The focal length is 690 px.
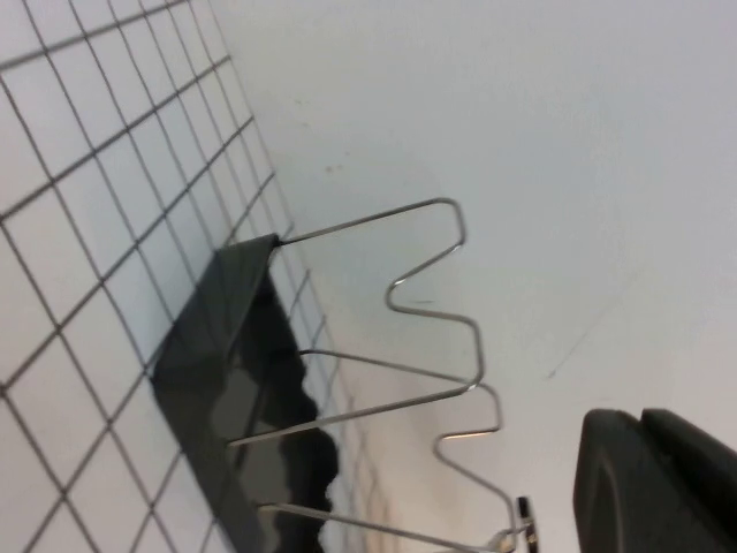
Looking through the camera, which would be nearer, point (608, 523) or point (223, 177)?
point (608, 523)

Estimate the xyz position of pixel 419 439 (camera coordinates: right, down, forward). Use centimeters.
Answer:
(5.5, 15.3, 69.2)

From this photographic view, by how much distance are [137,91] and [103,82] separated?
3.2 centimetres

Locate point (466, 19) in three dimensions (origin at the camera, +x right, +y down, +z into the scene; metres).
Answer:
(0.072, -0.188, 0.493)

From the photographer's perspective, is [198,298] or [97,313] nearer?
[97,313]

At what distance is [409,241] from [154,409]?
1.007ft

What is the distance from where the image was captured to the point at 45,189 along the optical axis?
0.894 ft

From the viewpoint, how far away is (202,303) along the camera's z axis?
1.199 feet

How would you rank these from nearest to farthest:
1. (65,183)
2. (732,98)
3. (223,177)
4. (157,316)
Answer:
(65,183) → (157,316) → (223,177) → (732,98)

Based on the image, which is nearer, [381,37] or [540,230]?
[381,37]

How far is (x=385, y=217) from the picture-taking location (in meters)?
0.566

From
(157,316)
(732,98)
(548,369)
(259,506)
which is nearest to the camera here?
(157,316)

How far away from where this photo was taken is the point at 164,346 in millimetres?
335

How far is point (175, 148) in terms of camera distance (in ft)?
1.282

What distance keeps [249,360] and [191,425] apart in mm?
123

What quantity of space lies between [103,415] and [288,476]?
0.701 feet

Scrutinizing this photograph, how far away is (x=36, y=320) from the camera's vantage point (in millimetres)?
252

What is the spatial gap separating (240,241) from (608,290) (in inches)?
12.79

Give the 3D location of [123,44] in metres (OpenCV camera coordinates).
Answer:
(-0.123, -0.124, 0.359)

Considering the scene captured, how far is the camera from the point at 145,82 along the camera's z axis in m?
0.373

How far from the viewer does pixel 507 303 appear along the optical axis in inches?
23.88

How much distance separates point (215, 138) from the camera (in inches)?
17.70

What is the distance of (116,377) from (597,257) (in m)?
0.420
